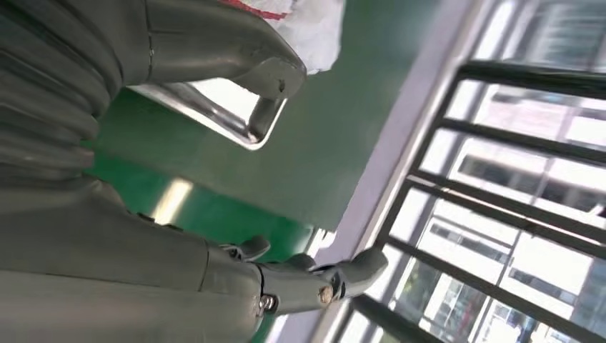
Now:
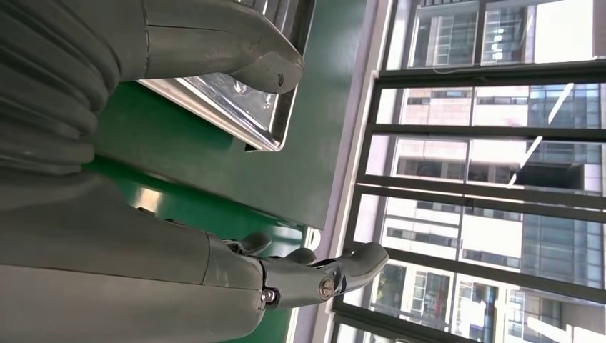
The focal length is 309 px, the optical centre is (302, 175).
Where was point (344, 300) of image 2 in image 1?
[365, 290]
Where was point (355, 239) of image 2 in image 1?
[392, 232]
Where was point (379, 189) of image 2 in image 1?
[430, 188]
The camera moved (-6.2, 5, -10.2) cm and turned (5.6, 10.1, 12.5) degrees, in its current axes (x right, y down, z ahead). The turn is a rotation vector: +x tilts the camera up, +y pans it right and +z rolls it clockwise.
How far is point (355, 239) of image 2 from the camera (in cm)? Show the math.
Same point in image 1: (392, 232)
Lens distortion: small
With the camera's turn undone = (392, 232) rotated by (-5.6, -10.1, -12.5) degrees = (350, 246)
Parallax in y = 246 - 239 = 7 px, too small to triangulate
Depth by eye ≈ 276.6 cm
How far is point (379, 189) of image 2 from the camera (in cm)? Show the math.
Same point in image 1: (430, 188)
Lens distortion: small
With the camera's turn undone = (430, 188) rotated by (-5.6, -10.1, -12.5) degrees = (374, 196)
Parallax in y = 196 - 189 = 7 px, too small to triangulate
Depth by eye ≈ 284.6 cm
